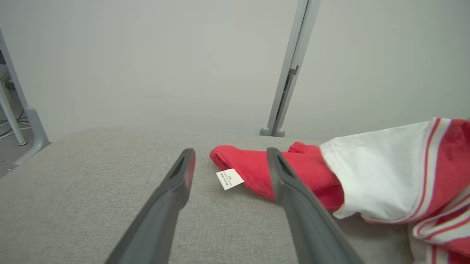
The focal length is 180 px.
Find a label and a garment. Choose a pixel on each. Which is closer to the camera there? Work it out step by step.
Label: pixel (229, 179), depth ≈ 24.2 cm
Garment: pixel (378, 176), depth ≈ 19.4 cm
Depths: 19.4 < 24.2
Answer: garment
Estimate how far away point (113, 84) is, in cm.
64.8
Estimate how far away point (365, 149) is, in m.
0.217
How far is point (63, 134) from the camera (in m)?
0.720
